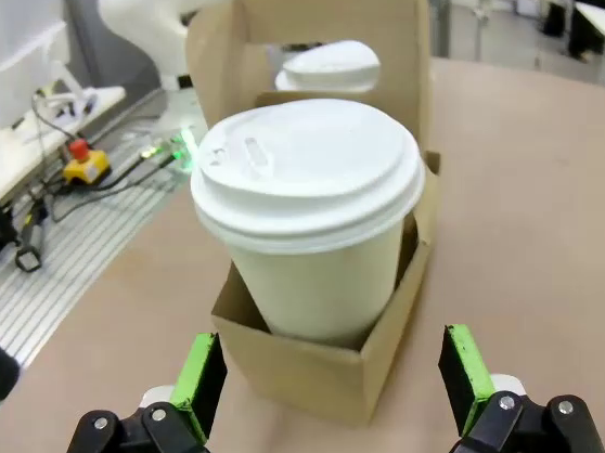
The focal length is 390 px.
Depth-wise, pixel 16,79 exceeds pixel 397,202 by 0.470 m.
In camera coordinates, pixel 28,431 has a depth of 0.233 m.
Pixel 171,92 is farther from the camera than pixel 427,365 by 0.408 m.
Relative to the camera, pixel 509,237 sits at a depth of 0.319 m.
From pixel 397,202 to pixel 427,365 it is 0.164 m.
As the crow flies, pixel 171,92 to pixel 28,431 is 0.583 m.
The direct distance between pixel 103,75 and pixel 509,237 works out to 3.542 m.
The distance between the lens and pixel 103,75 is 2.978 m.
